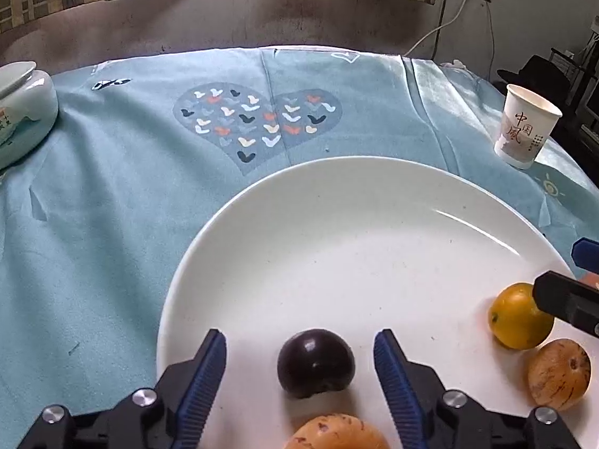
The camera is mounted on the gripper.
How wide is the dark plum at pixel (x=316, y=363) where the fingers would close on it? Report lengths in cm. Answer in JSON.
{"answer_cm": 3.2}
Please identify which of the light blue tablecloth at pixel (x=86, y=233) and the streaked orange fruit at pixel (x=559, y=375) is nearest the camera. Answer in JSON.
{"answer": "streaked orange fruit"}
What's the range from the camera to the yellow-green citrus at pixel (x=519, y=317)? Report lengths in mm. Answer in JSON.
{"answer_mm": 145}
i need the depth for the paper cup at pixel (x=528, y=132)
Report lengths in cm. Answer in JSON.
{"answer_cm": 27.2}
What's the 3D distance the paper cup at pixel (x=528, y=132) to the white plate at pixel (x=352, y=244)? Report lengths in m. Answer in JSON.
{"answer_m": 0.259}
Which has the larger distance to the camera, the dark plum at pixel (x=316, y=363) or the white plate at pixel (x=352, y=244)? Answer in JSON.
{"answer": "white plate"}
